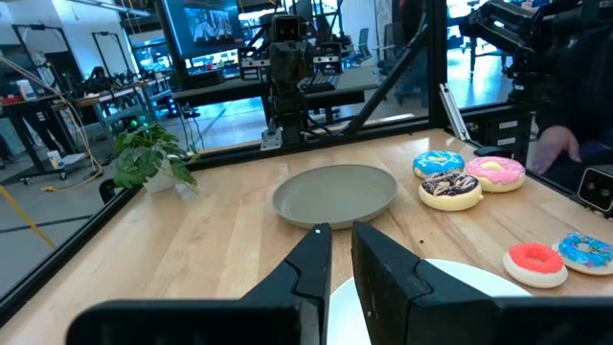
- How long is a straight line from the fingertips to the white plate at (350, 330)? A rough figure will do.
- 20 cm
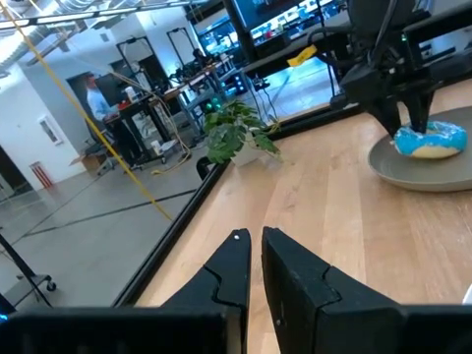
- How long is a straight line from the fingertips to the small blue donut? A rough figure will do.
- 39 cm
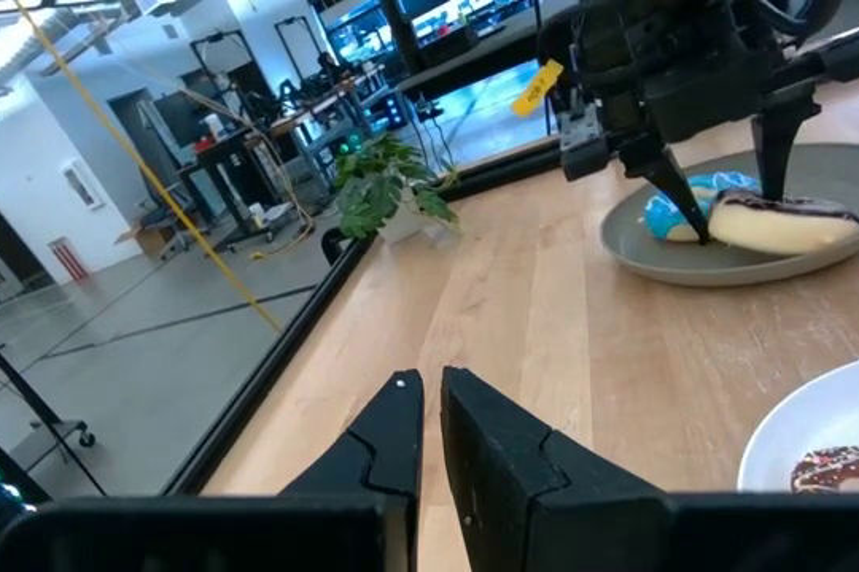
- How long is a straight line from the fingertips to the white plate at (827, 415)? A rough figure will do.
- 23 cm
